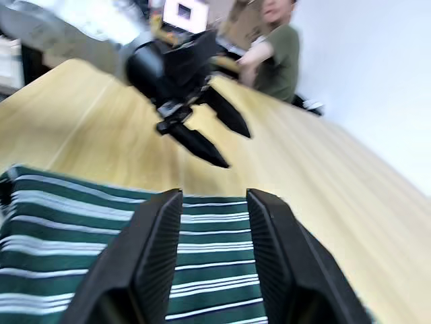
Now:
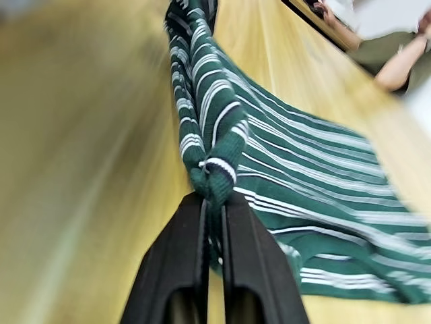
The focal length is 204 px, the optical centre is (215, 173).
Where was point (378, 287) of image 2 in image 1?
out of view
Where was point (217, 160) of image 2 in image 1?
out of view
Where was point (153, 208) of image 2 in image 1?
out of view
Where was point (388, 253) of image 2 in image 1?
out of view
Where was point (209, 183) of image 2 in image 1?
moved
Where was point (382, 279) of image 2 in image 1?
out of view
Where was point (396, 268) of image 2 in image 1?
out of view
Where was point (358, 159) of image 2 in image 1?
hidden
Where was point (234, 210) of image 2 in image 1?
on the gripper
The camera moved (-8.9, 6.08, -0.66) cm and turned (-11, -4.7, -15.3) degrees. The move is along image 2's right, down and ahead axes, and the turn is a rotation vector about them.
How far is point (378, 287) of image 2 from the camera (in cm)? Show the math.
Match in image 1: out of view, so can't triangulate
Estimated depth ≈ 16.5 cm
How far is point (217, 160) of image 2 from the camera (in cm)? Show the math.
Match in image 1: out of view, so can't triangulate
Estimated depth ≈ 8.3 cm
